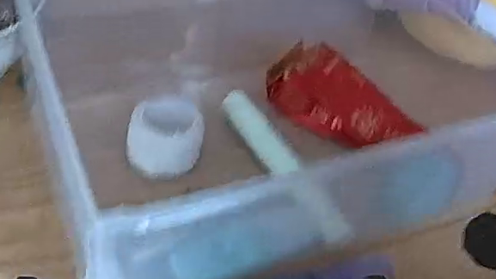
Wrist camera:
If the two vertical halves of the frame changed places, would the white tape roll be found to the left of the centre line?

No.

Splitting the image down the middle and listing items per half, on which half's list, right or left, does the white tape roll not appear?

Right.

